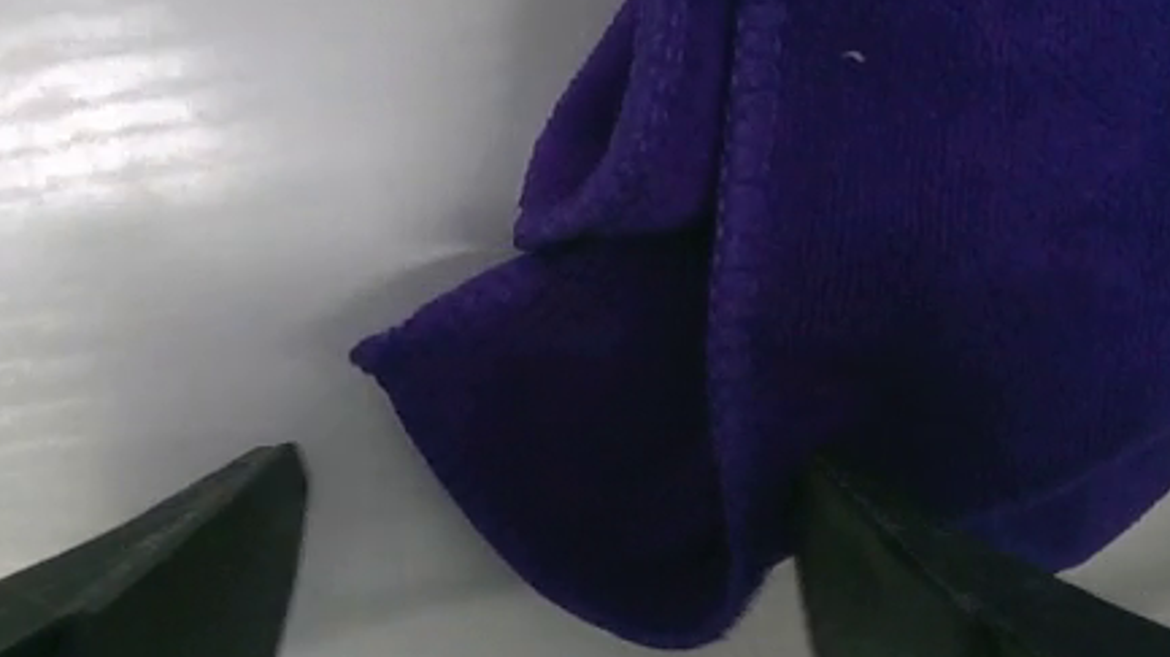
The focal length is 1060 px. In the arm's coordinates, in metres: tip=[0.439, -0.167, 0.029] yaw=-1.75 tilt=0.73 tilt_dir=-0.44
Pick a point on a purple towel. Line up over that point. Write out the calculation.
Purple towel: pixel (1014, 93)
Going straight down, the gripper lands at: (539, 458)
Gap right in the image ≈ 0.061 m
Gap up in the image ≈ 0.051 m
Image right, in the arm's axes = (cos(yaw), sin(yaw)) = (cos(-1.75), sin(-1.75)) = (-0.178, -0.984)
Image up, in the arm's axes = (-sin(yaw), cos(yaw)) = (0.984, -0.178)
Move = gap right × image right + gap up × image up = 0.061 × (-0.178, -0.984) + 0.051 × (0.984, -0.178) = (0.039, -0.069) m
Goal = tip + move = (0.439, -0.167) + (0.039, -0.069) = (0.478, -0.236) m
Distance to move = √(0.039² + (-0.069)²) = 0.079 m
Lined up to begin with (within 0.02 m)? 0.079 ≥ 0.02, so no
